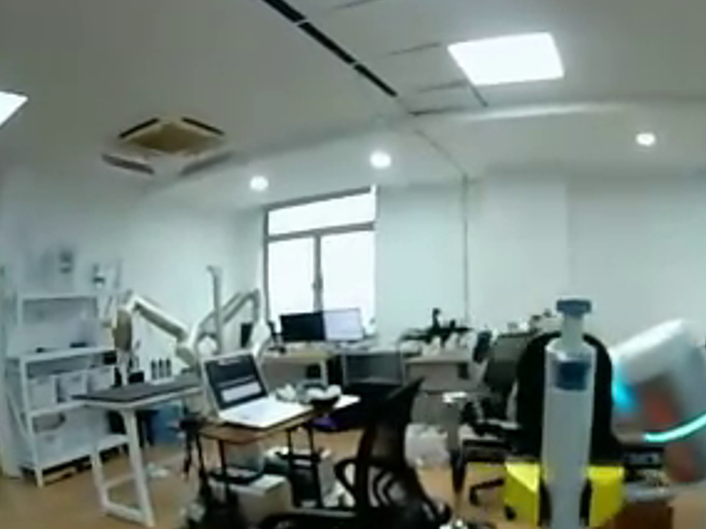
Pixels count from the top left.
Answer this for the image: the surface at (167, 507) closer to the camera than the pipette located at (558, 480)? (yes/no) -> No.
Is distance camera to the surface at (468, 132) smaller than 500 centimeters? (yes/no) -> Yes.
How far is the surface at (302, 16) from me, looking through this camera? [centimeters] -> 253.7 centimeters.
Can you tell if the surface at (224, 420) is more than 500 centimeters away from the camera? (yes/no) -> No.
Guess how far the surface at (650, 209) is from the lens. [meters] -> 4.568 meters.
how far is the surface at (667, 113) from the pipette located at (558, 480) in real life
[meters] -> 3.856 meters.
